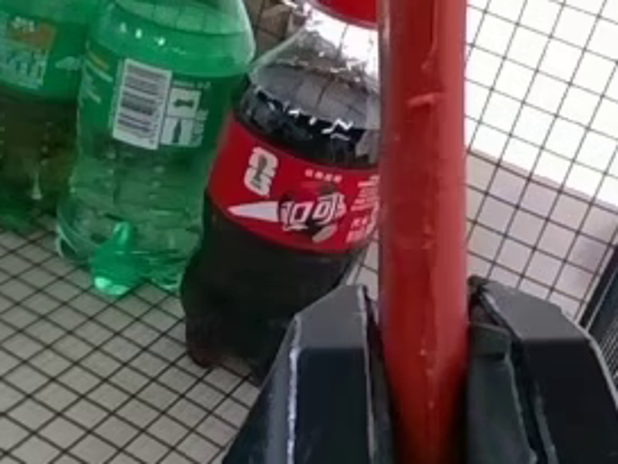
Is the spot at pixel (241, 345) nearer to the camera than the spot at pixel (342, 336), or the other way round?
the spot at pixel (342, 336)

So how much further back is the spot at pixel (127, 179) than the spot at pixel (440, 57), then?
about 11.2 inches

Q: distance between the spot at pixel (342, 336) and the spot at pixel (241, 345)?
about 10.3 inches

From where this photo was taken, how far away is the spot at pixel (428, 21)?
about 2.8 inches

